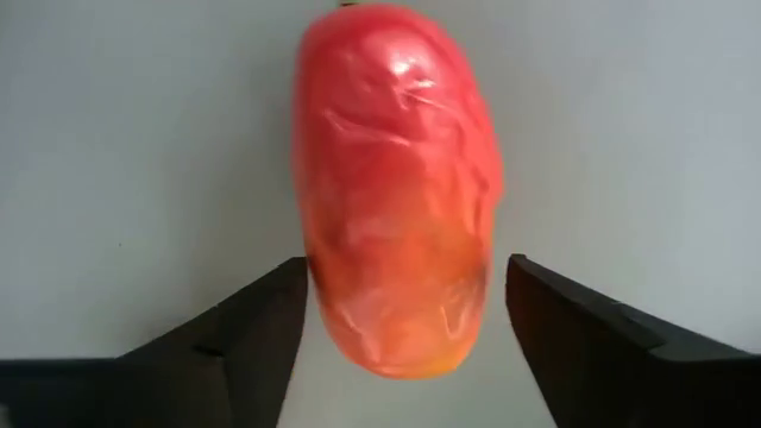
Check whether the red-orange mango seen at (x=398, y=190) sits less than 7 centimetres away from the jaw tips. Yes or no?
yes
